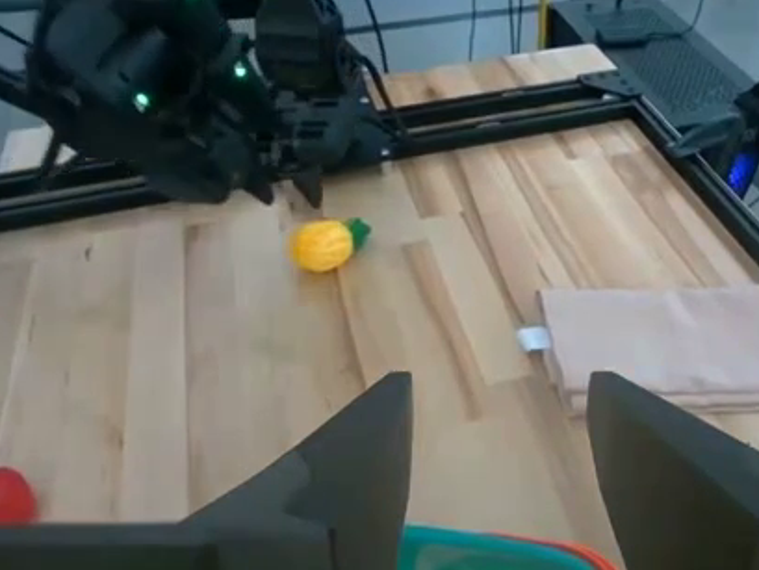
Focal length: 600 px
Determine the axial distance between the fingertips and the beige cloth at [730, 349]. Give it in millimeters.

349mm.

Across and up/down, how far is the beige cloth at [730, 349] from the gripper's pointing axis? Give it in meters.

Right: 0.22m, down: 0.17m.

